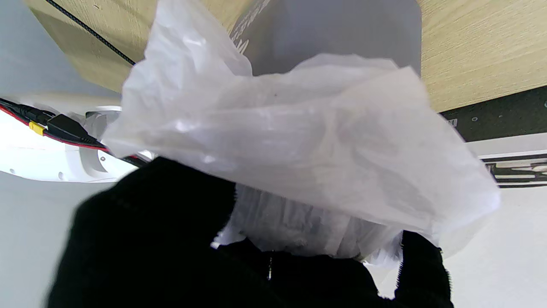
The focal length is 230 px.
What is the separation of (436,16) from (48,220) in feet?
3.878

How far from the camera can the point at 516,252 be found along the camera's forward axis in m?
0.280

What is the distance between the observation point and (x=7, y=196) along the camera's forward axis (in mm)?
704

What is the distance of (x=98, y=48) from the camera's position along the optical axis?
0.535 metres

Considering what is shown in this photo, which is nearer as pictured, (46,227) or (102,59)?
(102,59)

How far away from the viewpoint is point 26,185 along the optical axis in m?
0.740

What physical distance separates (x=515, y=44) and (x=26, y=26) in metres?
1.152

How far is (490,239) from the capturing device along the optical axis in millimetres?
305

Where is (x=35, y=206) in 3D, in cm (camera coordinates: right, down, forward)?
(-81.0, 17.0, 76.5)

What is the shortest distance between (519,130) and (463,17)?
22.1 centimetres

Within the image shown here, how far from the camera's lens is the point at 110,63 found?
0.589m

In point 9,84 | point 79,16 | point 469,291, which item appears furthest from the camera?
point 9,84

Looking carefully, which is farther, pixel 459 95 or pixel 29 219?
pixel 29 219

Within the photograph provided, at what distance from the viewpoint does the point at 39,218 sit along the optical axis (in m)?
0.776

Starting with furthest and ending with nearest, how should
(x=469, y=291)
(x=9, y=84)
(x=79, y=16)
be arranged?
(x=9, y=84) > (x=79, y=16) > (x=469, y=291)

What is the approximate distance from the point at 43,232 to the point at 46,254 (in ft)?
0.270

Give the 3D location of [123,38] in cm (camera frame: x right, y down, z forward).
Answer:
(-32.2, -24.3, 47.9)

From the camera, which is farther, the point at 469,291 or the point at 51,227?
the point at 51,227

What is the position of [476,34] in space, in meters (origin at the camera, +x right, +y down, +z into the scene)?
(0.240, -0.147, 0.278)

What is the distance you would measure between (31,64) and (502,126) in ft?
3.987

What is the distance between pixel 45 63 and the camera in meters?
0.742

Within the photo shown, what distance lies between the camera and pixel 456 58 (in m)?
0.321
